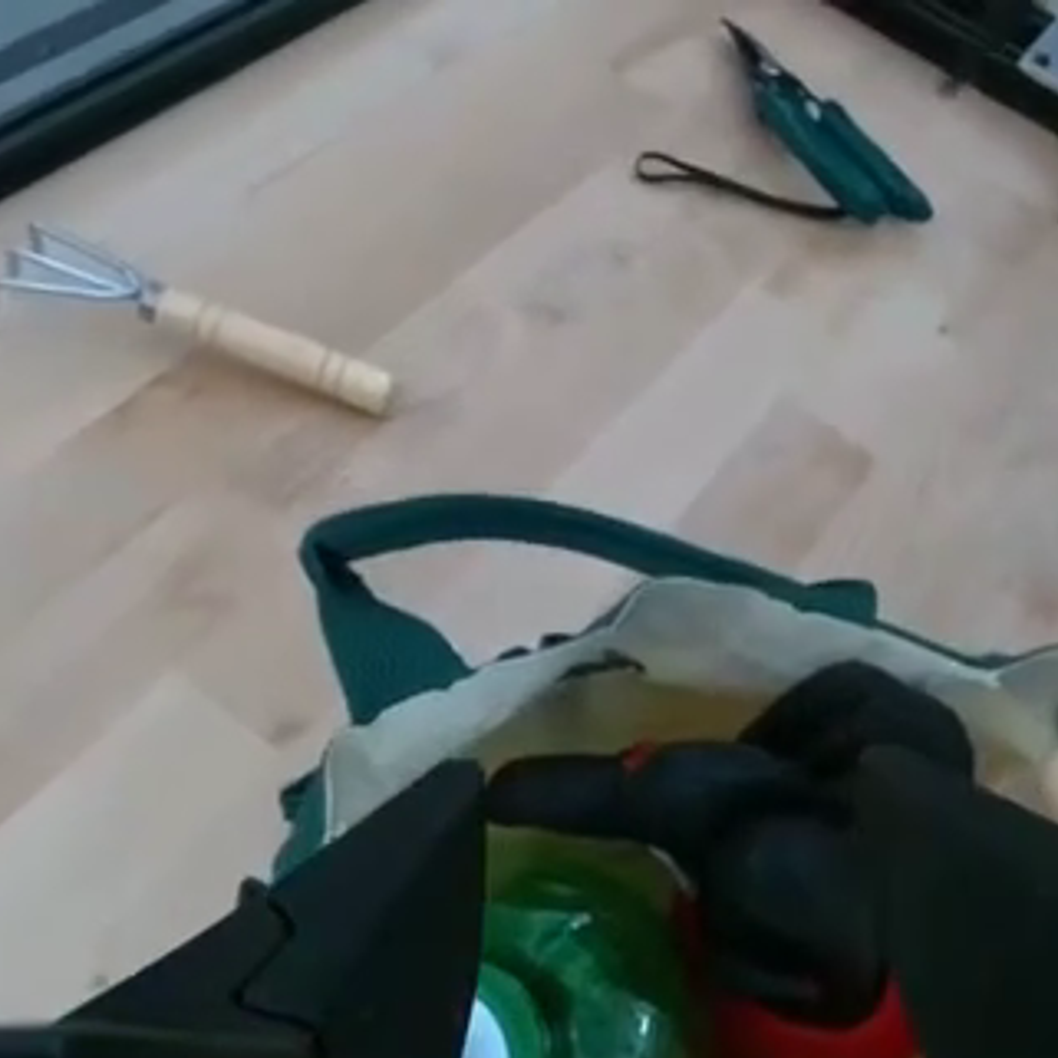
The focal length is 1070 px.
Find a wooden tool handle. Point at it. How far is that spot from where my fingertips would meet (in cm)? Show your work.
Where the fingertips would meet: pixel (664, 790), depth ≈ 11.0 cm
Wooden tool handle: pixel (288, 357), depth ≈ 40.2 cm
Forward = object depth − fingertip depth = 40.2 − 11.0 = 29.2 cm
Right of the fingertips ≈ -11.5 cm
Down from the fingertips ≈ -11.2 cm
Distance = √(forward² + right² + down²) = √(29.2² + (-11.5)² + (-11.2)²) = 33.3 cm
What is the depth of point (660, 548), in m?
0.285
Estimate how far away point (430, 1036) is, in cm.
8.1
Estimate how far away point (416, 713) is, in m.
0.204
